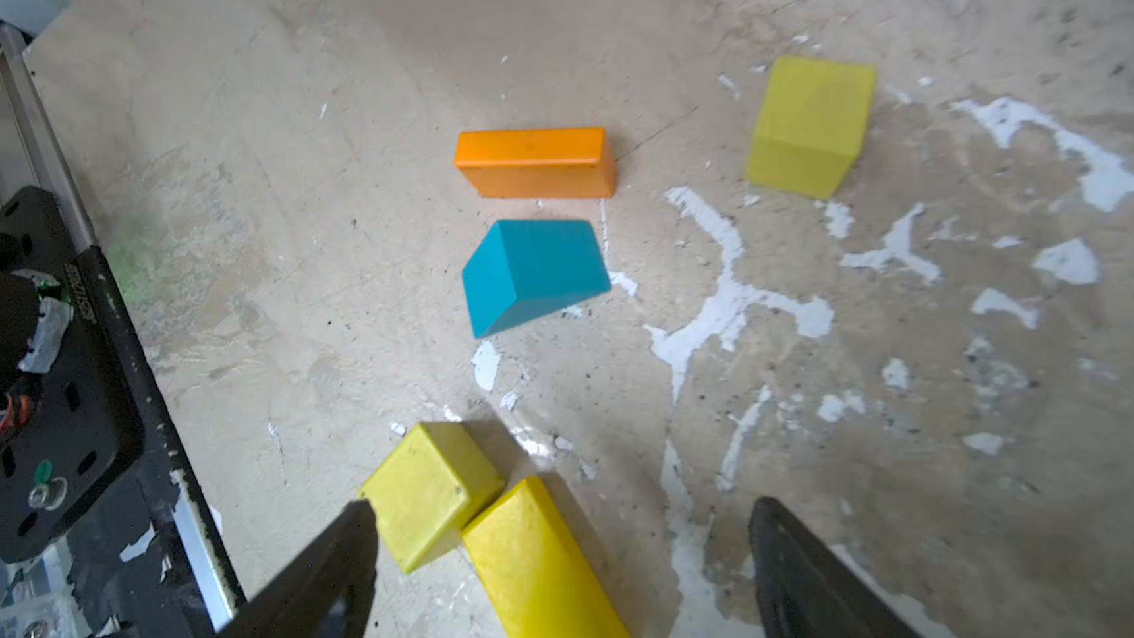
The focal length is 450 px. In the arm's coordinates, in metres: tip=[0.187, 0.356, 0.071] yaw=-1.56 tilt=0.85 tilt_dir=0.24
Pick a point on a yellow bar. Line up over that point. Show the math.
Yellow bar: pixel (545, 579)
Going straight down, the gripper lands at: (602, 496)
Gap right in the image ≈ -0.016 m
Gap up in the image ≈ -0.020 m
Image right, in the arm's axes = (cos(yaw), sin(yaw)) = (cos(-1.56), sin(-1.56)) = (0.011, -1.000)
Image up, in the arm's axes = (-sin(yaw), cos(yaw)) = (1.000, 0.011)
Move = gap right * image right + gap up * image up = -0.016 * (0.011, -1.000) + (-0.020) * (1.000, 0.011) = (-0.020, 0.016) m
New position = tip + move = (0.187, 0.356) + (-0.020, 0.016) = (0.167, 0.372) m
Distance to move = sqrt((-0.020)^2 + 0.016^2) = 0.026 m
Lined up before moving (within 0.02 m)? 0.026 >= 0.02, so no
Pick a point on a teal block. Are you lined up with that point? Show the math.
Teal block: pixel (536, 274)
Going straight down, the gripper lands at: (602, 496)
Gap right in the image ≈ -0.017 m
Gap up in the image ≈ 0.068 m
Image right, in the arm's axes = (cos(yaw), sin(yaw)) = (cos(-1.56), sin(-1.56)) = (0.011, -1.000)
Image up, in the arm's axes = (-sin(yaw), cos(yaw)) = (1.000, 0.011)
Move = gap right * image right + gap up * image up = -0.017 * (0.011, -1.000) + 0.068 * (1.000, 0.011) = (0.068, 0.018) m
New position = tip + move = (0.187, 0.356) + (0.068, 0.018) = (0.255, 0.374) m
Distance to move = sqrt(0.068^2 + 0.018^2) = 0.070 m
Lined up (within 0.02 m)? 0.070 >= 0.02, so no
